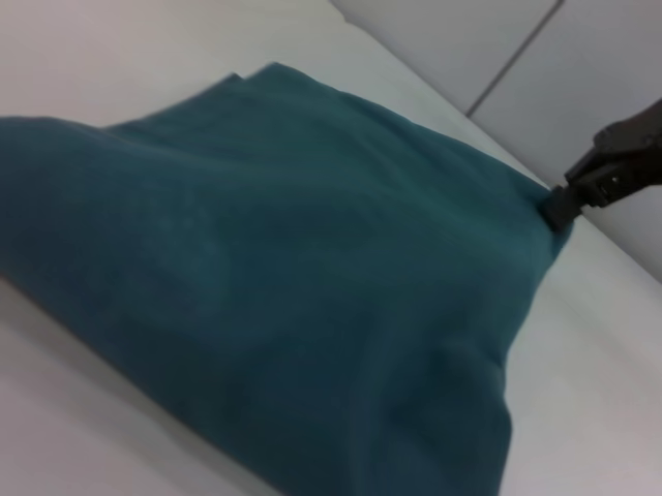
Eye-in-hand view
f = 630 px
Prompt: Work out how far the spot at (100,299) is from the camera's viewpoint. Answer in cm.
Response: 22.8

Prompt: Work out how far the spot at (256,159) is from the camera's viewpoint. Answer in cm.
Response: 35.7

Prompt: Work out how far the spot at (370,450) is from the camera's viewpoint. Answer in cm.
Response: 24.5

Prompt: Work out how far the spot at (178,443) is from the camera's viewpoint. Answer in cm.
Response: 20.5

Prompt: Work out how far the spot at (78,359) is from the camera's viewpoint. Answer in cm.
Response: 20.8

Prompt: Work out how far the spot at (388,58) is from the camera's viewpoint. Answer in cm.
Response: 71.6

